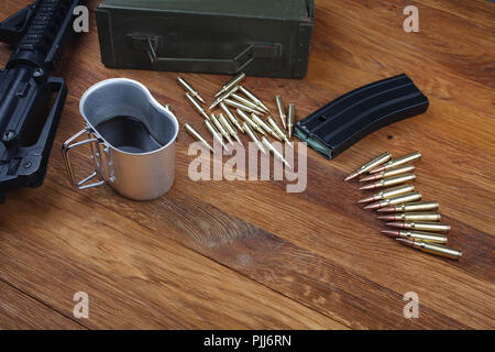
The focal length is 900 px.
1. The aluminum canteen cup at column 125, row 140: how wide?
about 0.110 m
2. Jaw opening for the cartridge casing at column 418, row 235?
about 0.009 m
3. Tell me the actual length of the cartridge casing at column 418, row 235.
about 0.057 m
